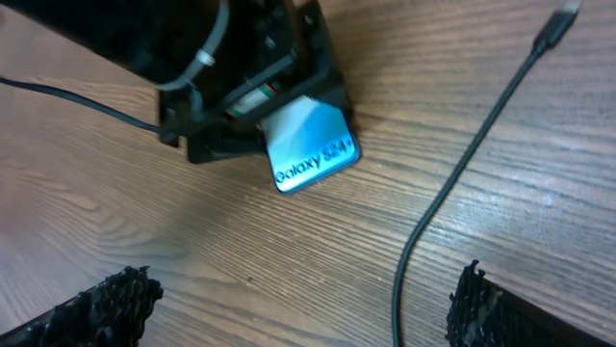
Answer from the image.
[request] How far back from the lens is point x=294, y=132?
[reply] around 0.254 m
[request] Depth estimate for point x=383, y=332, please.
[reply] around 0.200 m
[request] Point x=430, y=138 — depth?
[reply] around 0.209 m
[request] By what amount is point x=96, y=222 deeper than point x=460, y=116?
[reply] around 0.195 m
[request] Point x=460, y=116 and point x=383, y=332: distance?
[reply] around 0.148 m
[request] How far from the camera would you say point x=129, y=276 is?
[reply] around 0.084 m
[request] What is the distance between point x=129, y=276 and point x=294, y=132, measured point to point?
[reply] around 0.184 m
